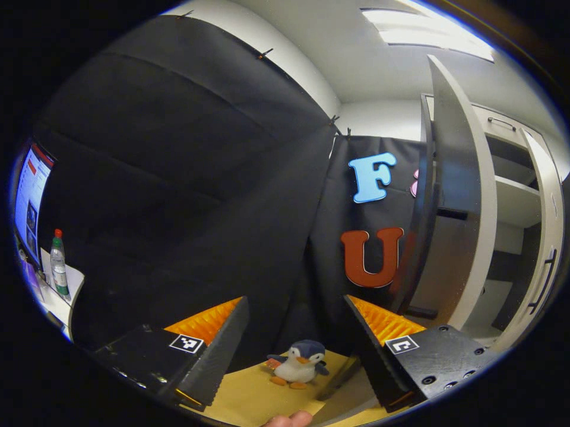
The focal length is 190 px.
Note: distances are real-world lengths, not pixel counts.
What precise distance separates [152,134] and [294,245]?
32.84 inches

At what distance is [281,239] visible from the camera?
0.90 metres

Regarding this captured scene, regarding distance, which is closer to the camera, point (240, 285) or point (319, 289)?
point (240, 285)

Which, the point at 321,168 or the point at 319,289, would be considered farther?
the point at 321,168

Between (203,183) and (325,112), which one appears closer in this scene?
(203,183)

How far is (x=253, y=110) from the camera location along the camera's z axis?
643 mm

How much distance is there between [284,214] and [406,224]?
614mm

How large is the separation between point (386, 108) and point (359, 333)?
7.852 feet

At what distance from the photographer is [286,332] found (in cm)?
90.4

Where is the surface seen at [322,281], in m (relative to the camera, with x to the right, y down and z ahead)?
(0.193, 0.411, 0.942)

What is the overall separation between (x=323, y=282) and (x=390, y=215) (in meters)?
0.53

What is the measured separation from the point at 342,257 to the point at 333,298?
10.14 inches

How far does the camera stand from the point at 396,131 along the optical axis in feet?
5.04

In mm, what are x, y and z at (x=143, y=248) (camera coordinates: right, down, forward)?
(-475, 125, 499)

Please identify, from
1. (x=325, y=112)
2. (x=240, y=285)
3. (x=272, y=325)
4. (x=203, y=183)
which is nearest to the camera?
(x=203, y=183)

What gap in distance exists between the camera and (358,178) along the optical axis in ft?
3.35

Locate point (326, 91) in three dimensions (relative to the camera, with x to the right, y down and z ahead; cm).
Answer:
(41.8, -155.9, 169.1)

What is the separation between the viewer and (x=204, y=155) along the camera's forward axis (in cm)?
57.5

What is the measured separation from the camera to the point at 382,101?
1697mm

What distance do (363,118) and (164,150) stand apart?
6.836ft

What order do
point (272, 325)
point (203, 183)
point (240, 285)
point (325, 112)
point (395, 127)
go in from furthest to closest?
point (395, 127) > point (325, 112) > point (272, 325) > point (240, 285) > point (203, 183)

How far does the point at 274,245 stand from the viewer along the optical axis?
2.820 ft

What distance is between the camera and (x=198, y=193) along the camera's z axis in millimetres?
605
